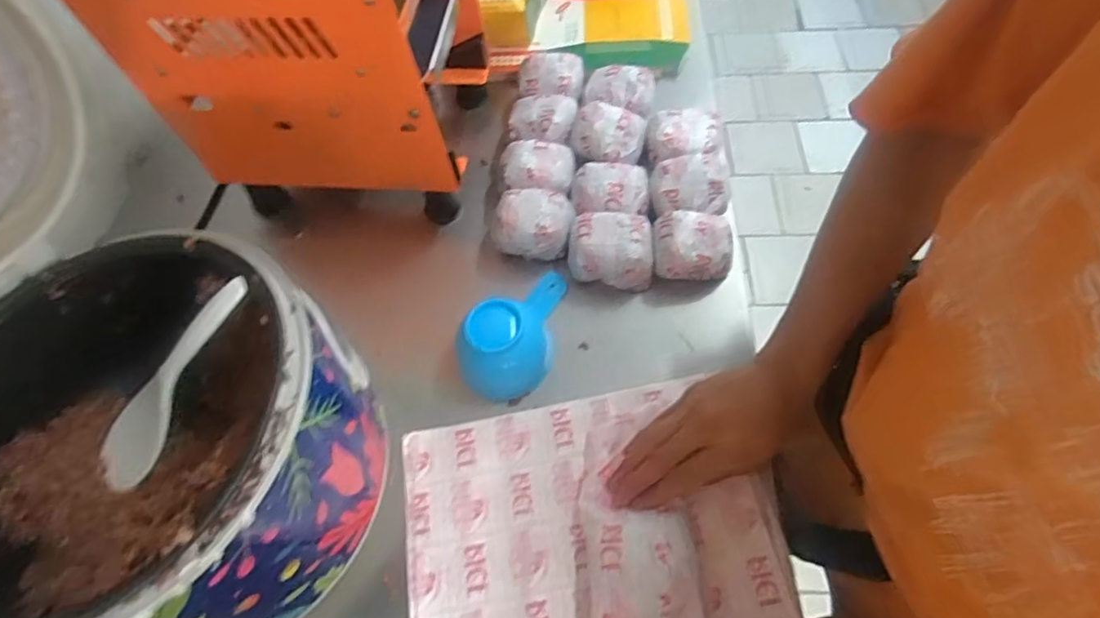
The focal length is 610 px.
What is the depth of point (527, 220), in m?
0.603
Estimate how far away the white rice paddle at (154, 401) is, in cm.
42.4
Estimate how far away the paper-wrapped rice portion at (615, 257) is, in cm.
59.9
